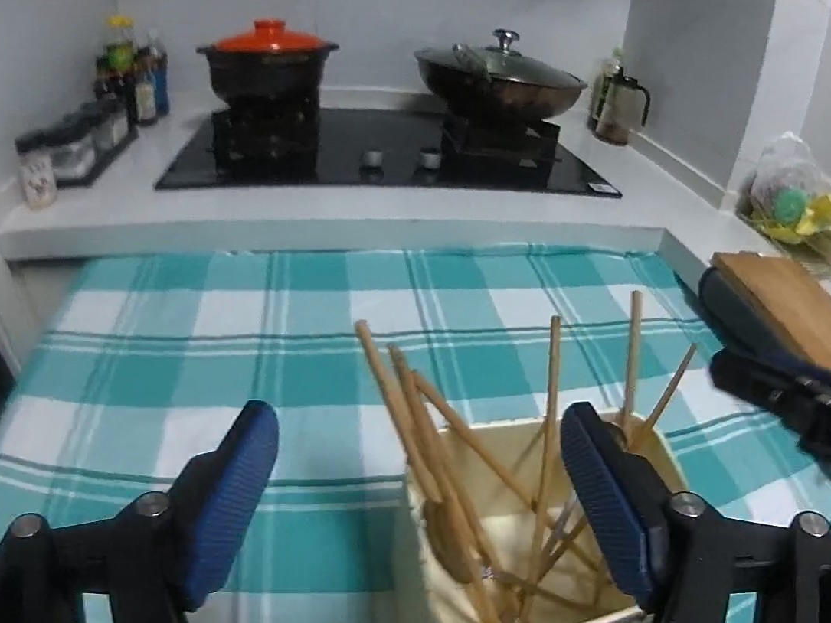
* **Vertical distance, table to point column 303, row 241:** 2.0 cm
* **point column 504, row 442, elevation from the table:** 11.3 cm
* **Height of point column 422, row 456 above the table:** 12.5 cm
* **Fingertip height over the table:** 22.9 cm
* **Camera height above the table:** 33.3 cm
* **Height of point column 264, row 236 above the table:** 2.8 cm
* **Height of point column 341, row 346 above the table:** 0.0 cm
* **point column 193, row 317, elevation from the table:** 0.0 cm
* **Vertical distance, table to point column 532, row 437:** 11.2 cm
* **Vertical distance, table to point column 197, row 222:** 5.0 cm
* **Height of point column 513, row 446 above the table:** 10.7 cm
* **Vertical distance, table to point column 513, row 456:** 10.0 cm
